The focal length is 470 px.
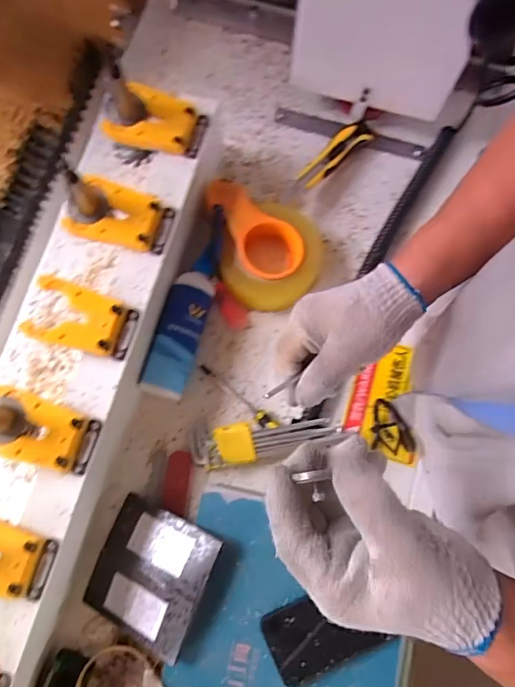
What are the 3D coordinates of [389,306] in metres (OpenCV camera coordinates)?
(0.107, -0.029, 0.387)

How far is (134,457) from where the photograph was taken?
0.571m

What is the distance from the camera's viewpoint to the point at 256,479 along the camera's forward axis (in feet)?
1.885

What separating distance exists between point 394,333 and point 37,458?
35.8 centimetres

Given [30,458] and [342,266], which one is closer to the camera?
[30,458]

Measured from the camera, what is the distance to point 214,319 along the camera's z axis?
0.613 meters

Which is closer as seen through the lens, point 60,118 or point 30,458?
point 30,458

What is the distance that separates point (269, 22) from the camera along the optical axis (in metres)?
0.732

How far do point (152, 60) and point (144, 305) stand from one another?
44.8cm

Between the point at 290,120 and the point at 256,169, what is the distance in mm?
93

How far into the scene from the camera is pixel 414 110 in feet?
2.168

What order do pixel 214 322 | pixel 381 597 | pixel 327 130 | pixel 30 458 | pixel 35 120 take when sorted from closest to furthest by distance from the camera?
pixel 381 597 → pixel 30 458 → pixel 214 322 → pixel 327 130 → pixel 35 120

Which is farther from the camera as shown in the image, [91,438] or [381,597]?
[91,438]

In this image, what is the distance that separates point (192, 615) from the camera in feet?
1.582

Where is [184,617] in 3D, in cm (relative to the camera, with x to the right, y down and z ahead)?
(-7.9, 29.4, 48.2)

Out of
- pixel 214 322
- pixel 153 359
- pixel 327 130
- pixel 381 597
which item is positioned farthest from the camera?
pixel 327 130

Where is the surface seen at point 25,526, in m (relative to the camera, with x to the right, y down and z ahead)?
(-0.233, 0.183, 0.452)

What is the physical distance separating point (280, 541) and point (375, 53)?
0.589m

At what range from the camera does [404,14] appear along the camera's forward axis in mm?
567

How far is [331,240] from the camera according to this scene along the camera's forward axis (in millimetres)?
656

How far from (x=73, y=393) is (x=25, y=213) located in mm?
503

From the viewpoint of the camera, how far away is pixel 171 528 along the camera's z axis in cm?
51.4

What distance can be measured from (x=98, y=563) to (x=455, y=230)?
1.676ft
